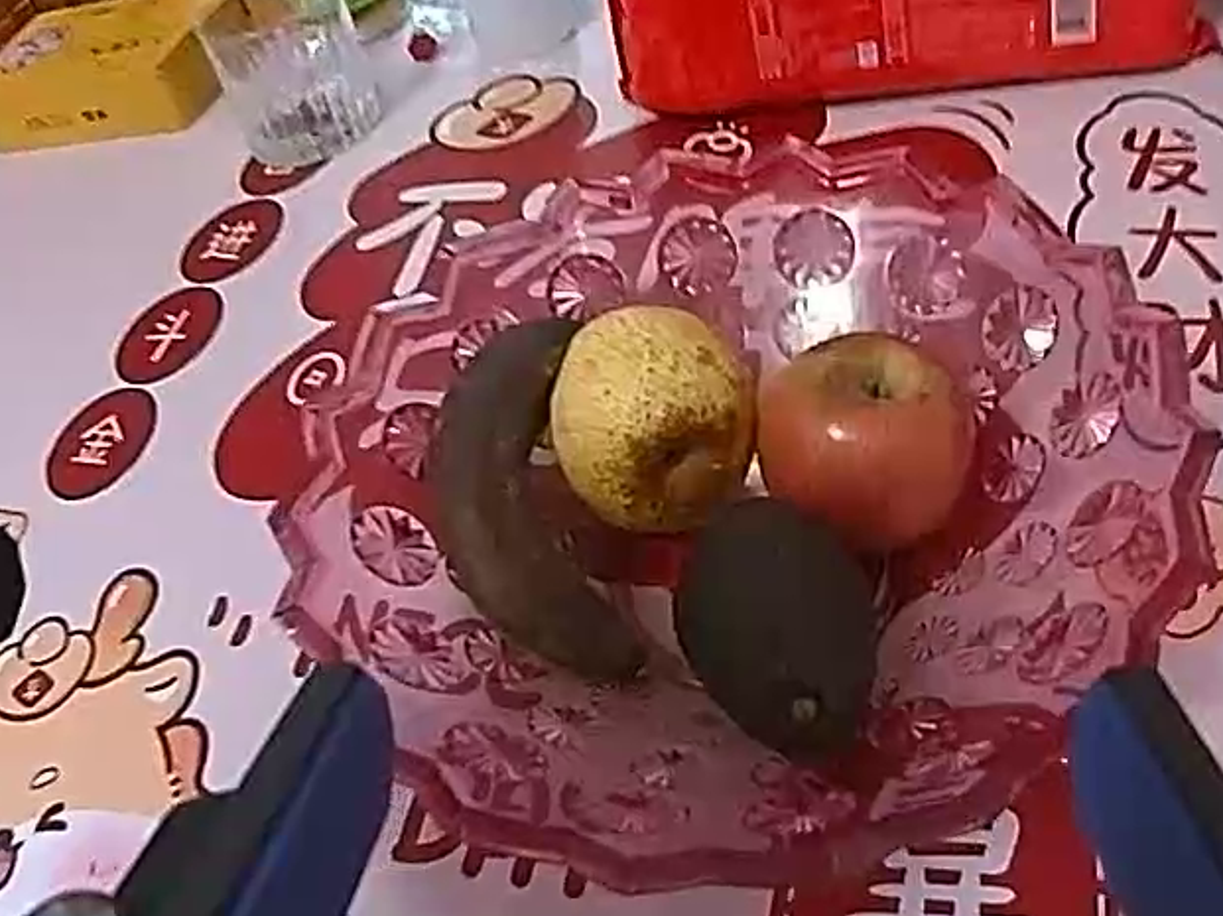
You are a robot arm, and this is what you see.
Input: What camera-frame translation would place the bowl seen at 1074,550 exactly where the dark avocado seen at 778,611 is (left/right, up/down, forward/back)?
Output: left 8.6cm, down 1.2cm and back 2.0cm
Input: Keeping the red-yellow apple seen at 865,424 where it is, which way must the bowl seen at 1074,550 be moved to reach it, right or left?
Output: left
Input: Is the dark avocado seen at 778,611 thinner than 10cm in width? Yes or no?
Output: yes
